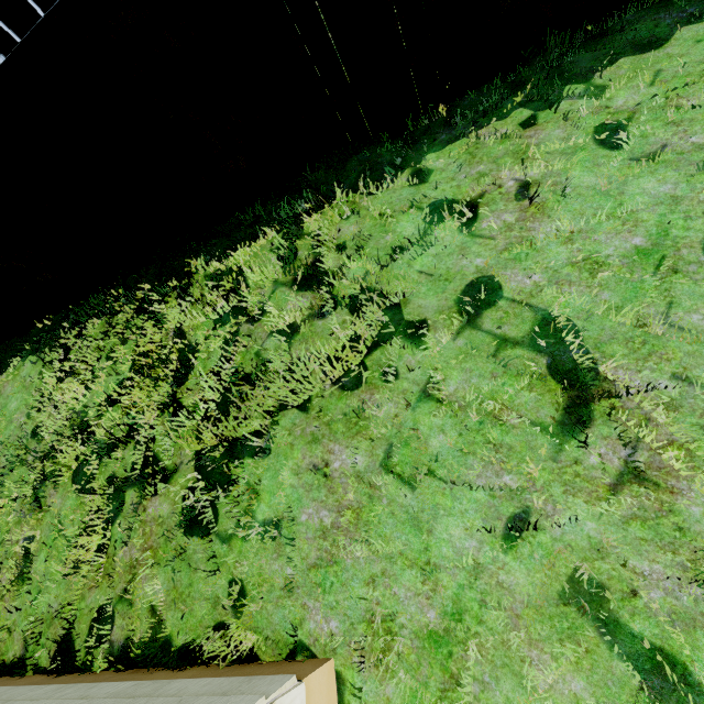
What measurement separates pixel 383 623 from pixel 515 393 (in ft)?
5.03

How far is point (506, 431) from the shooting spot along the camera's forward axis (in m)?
2.10

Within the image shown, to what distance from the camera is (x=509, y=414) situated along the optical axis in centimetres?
213

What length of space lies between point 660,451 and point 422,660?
162 cm

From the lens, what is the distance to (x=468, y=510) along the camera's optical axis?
203 cm

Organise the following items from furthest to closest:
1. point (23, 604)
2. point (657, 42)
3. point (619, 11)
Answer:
point (23, 604) > point (619, 11) > point (657, 42)

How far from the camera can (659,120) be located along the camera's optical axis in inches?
97.3

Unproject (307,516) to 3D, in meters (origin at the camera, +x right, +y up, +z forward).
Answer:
(-0.31, -1.13, 2.42)

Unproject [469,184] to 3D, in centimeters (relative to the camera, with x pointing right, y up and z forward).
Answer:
(98, 141, 296)

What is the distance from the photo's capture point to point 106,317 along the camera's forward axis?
4.63m

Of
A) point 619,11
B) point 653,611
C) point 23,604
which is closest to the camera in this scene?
point 653,611

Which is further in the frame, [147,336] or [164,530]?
[147,336]

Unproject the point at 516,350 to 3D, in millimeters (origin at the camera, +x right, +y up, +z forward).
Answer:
(1058, 11, 2266)

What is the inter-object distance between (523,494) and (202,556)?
2.30m

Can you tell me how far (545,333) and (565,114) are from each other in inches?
76.6

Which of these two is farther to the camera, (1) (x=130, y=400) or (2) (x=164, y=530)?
(1) (x=130, y=400)

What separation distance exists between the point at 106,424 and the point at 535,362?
4.04 meters

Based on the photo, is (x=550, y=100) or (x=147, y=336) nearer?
(x=550, y=100)

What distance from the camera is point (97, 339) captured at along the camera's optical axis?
4.33 meters

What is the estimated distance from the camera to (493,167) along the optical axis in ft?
9.58

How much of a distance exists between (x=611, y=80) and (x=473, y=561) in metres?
3.63

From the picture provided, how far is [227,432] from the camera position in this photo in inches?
115

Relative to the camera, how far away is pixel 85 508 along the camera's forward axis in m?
3.34
